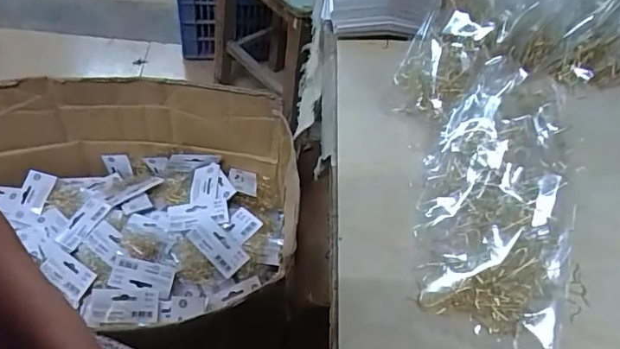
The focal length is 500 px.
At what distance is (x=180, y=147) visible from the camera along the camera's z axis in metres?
0.932

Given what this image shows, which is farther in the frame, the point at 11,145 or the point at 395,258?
the point at 11,145

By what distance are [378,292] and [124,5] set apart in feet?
5.375

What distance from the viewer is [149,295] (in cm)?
75.1

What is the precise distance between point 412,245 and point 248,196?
559 mm

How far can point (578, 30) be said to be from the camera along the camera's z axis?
18.61 inches

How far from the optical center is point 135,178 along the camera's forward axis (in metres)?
0.954

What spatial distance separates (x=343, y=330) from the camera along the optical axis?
311 millimetres

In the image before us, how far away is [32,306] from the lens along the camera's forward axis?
12.56 inches

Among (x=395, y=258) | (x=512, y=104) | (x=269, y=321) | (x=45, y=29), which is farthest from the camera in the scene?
(x=45, y=29)

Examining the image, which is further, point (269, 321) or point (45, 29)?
point (45, 29)

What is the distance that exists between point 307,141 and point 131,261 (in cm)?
34.5

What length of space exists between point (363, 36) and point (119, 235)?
537 mm

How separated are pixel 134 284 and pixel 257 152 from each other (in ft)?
1.058

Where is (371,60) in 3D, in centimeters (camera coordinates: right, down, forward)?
(5.6, -10.7, 48.0)

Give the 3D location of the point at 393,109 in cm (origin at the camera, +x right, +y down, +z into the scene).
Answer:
(7.1, -5.6, 44.3)

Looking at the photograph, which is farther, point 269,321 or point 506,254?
point 269,321

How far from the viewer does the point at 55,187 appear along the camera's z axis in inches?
35.32

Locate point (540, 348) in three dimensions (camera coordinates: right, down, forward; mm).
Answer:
(141, 108, 319)

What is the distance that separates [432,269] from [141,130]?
69.8 centimetres

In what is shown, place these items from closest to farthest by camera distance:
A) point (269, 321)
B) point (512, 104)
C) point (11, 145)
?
point (512, 104) → point (269, 321) → point (11, 145)

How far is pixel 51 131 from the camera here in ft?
2.851

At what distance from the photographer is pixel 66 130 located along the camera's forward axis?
87.5 centimetres
